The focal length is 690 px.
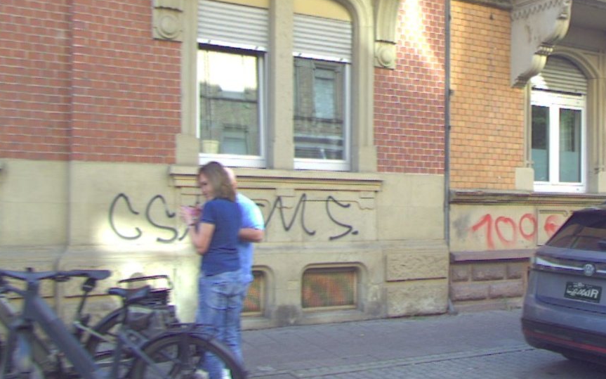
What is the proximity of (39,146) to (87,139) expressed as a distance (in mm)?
447

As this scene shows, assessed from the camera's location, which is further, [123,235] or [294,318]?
[294,318]

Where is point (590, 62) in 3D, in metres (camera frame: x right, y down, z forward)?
(4.36, -1.84, 10.16)

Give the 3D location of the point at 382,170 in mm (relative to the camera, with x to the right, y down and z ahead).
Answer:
(992, -220, 8491)

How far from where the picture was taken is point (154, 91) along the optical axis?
7.34 m

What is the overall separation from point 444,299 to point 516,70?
3214 mm

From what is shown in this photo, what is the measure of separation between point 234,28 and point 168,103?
1.21 metres

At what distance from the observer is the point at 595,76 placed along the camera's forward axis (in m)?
10.2

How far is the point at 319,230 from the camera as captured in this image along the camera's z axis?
811 cm

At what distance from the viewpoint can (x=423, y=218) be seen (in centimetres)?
876

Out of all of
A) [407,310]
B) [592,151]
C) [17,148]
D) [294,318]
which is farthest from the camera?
[592,151]

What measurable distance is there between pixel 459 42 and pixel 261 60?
2788mm

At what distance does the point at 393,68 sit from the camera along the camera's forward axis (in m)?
8.62

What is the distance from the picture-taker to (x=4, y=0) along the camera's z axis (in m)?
6.89

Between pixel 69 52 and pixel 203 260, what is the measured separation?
3.31 meters

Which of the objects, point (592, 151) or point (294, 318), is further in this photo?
point (592, 151)

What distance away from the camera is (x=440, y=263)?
28.5 ft

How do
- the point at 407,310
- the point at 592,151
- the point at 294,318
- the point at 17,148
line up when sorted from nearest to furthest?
the point at 17,148 → the point at 294,318 → the point at 407,310 → the point at 592,151

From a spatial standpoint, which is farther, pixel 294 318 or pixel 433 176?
pixel 433 176

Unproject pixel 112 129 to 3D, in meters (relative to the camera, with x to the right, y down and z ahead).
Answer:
(-1.88, -0.58, 7.13)

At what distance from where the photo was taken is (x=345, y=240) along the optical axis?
8197mm

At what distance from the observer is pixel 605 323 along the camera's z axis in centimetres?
497

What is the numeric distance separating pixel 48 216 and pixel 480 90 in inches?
219
